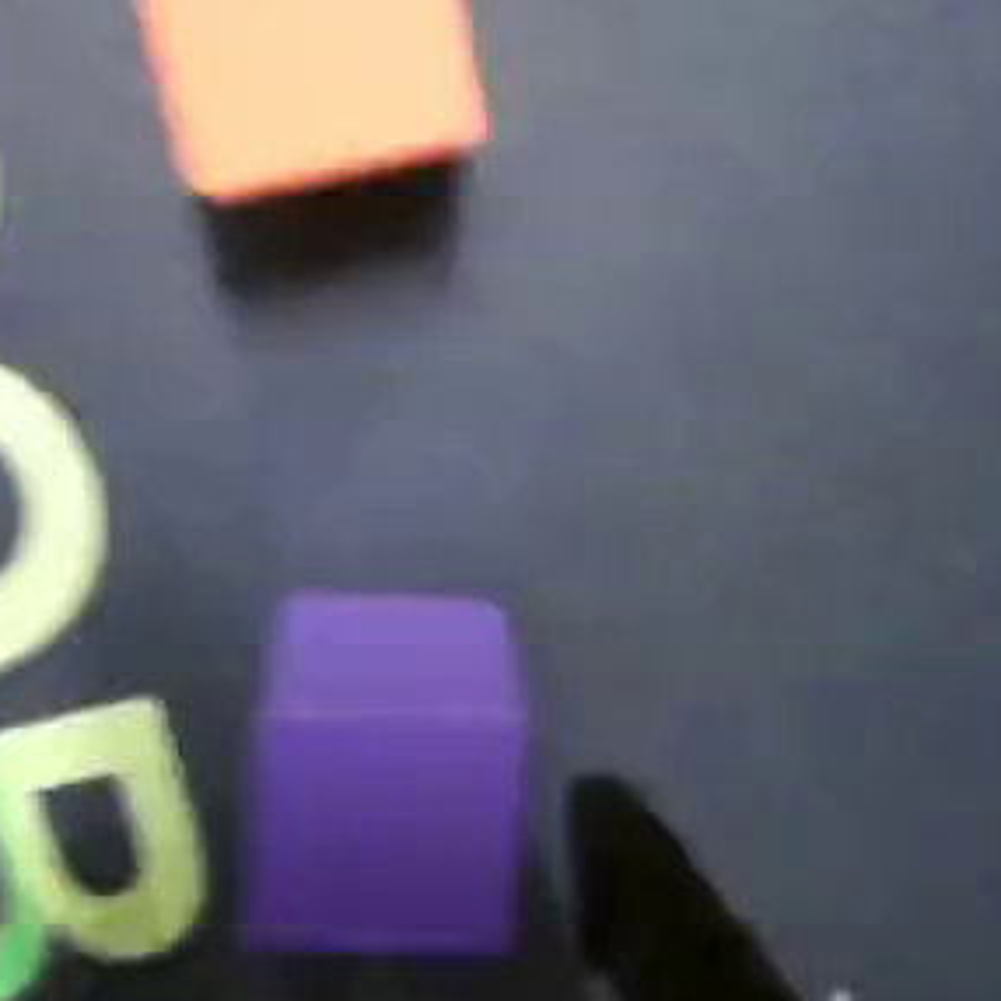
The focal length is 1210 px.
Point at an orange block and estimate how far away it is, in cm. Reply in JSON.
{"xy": [302, 8], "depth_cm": 10.0}
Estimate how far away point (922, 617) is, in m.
0.140
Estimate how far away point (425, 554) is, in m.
0.137
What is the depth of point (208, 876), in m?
0.142
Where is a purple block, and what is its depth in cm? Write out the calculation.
Position in the image: (390, 743)
Edges: (380, 954), (396, 597)
Size in pixels = √((396 - 380)² + (954 - 597)²) = 357 px
True size ≈ 3.4 cm
Depth = focal length · true size / size in pixels = 1210 · 3.4 / 357 = 11.5 cm
